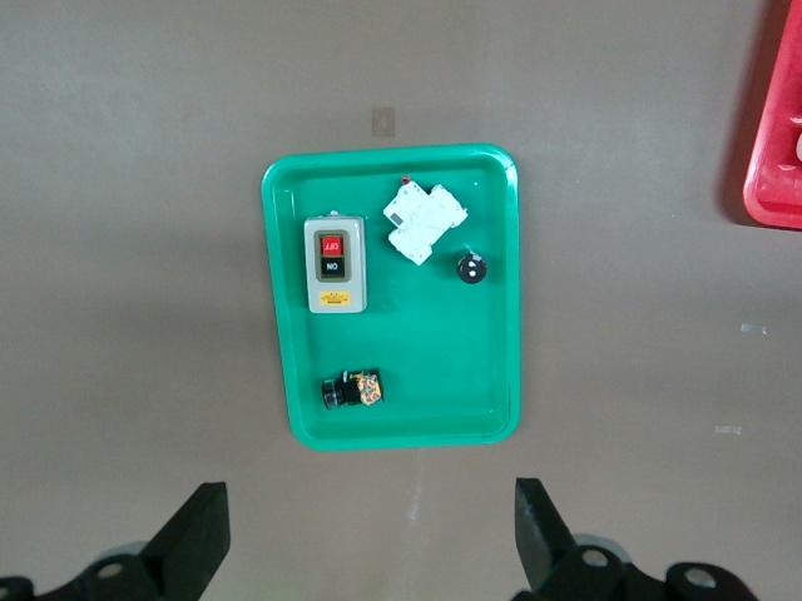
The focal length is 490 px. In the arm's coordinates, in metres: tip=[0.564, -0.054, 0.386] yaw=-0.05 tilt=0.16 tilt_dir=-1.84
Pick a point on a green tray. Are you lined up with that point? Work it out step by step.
Green tray: at (426, 363)
Going straight down, the gripper lands at: (407, 276)
Offset right in the image ≈ 0.021 m
Offset up in the image ≈ -0.101 m
Image right, in the arm's axes = (cos(yaw), sin(yaw)) = (cos(-0.05), sin(-0.05)) = (0.999, -0.050)
Image up, in the arm's axes = (-sin(yaw), cos(yaw)) = (0.050, 0.999)
Move = offset right × image right + offset up × image up = 0.021 × (0.999, -0.050) + (-0.101) × (0.050, 0.999) = (0.016, -0.102) m
New position = tip + move = (0.564, -0.054) + (0.016, -0.102) = (0.580, -0.156) m
Length of the move = √(0.016² + (-0.102)²) = 0.103 m
Lined up (within 0.02 m)? 0.103 ≥ 0.02, so no
